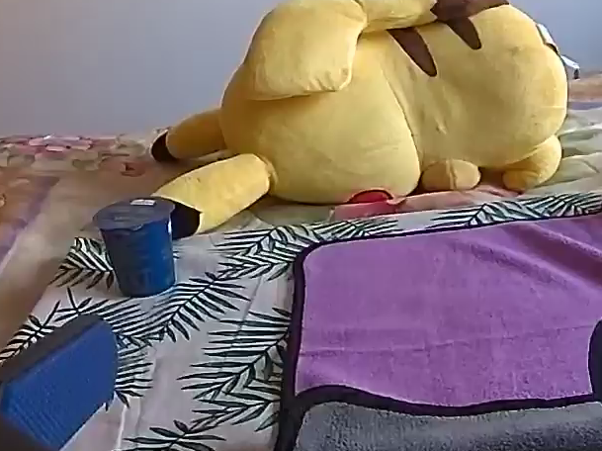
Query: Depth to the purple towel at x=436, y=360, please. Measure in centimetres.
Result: ~44.0 cm
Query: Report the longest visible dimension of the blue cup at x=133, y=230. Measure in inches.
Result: ~3.1 in
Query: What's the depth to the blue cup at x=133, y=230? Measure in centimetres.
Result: ~54.4 cm
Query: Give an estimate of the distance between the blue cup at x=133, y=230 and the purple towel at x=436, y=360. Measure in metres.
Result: ~0.252 m
